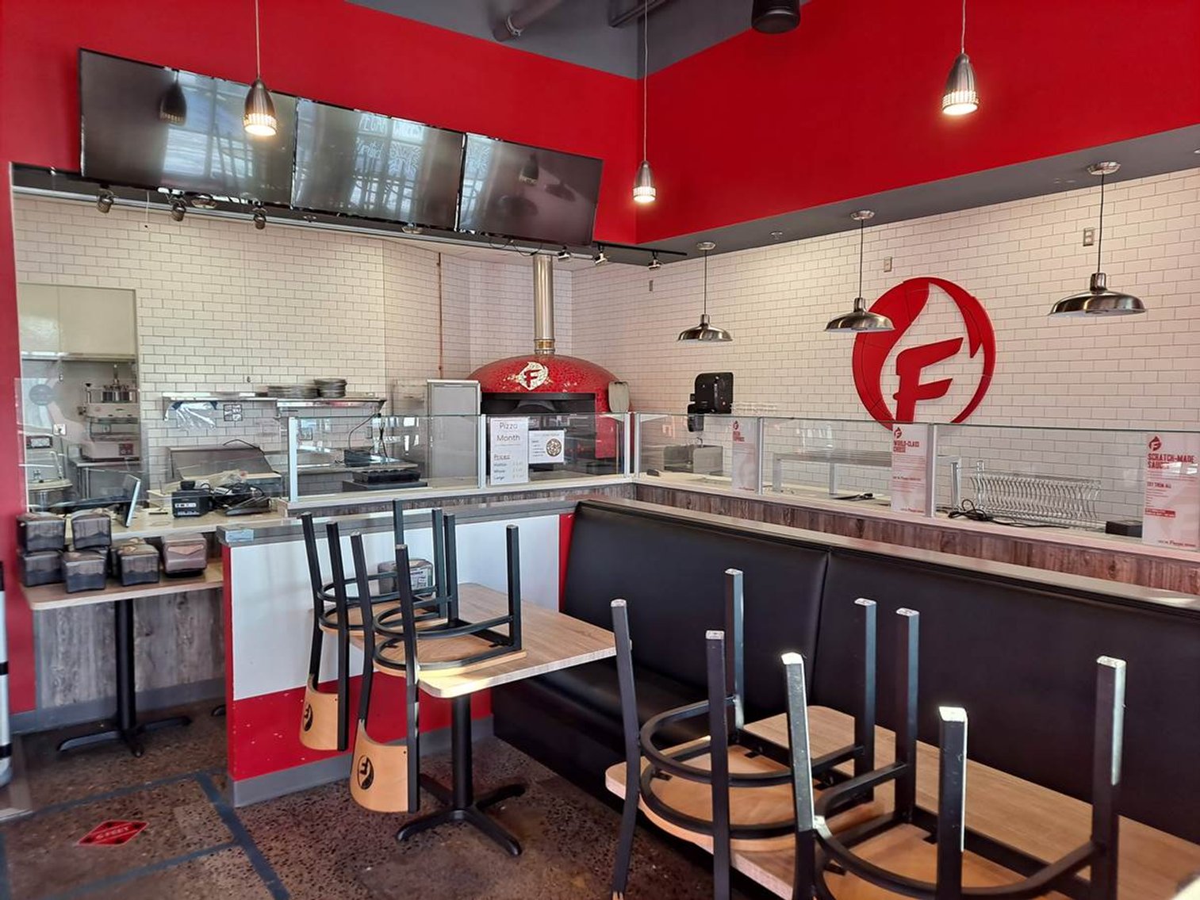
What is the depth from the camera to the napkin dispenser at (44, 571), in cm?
404.6
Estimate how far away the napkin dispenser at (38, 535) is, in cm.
407.4
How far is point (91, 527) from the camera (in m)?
4.030
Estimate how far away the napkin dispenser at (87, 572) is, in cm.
392.1
